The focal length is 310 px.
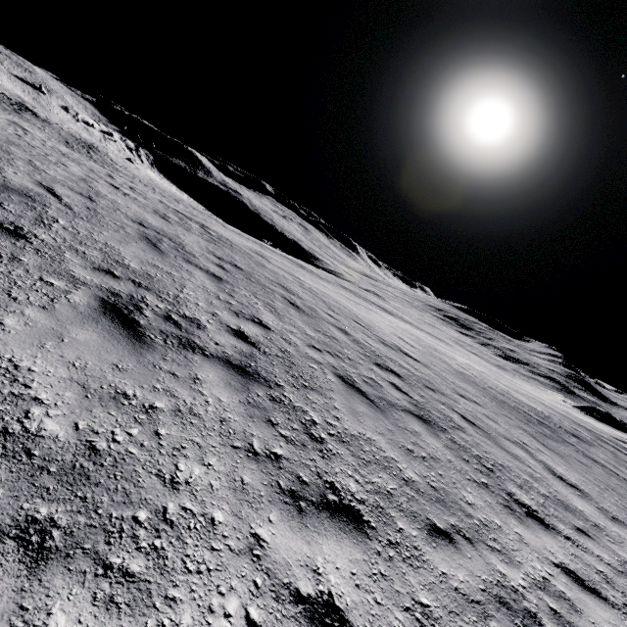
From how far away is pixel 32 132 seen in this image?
1354cm

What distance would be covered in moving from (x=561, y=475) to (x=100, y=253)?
38.2 feet

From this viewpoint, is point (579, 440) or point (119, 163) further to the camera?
point (119, 163)

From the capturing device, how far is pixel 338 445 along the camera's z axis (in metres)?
4.08

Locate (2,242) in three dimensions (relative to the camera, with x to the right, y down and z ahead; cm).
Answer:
(-414, -95, 417)

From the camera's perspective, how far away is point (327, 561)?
2.51 m

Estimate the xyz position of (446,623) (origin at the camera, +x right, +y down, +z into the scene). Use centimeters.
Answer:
(108, 251, 254)

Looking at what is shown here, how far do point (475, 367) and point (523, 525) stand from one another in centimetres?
1979

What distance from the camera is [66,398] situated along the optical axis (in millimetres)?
2605

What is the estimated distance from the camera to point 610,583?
14.5 feet

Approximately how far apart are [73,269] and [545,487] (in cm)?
964

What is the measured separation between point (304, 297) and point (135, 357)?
8.19 metres

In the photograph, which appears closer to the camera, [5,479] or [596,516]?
[5,479]

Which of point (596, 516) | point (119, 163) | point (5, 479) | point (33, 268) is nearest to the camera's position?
point (5, 479)

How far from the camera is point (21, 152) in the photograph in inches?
331

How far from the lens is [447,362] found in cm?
1562

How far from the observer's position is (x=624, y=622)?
3.76 metres

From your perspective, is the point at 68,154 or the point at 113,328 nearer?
the point at 113,328

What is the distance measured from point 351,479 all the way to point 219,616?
6.63 ft

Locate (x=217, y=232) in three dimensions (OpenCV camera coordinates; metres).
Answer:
(-4.76, -4.03, 15.63)

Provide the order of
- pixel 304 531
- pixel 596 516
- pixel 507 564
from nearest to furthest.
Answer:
pixel 304 531
pixel 507 564
pixel 596 516

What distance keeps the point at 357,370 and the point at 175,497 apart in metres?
5.19

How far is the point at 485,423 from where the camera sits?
873cm
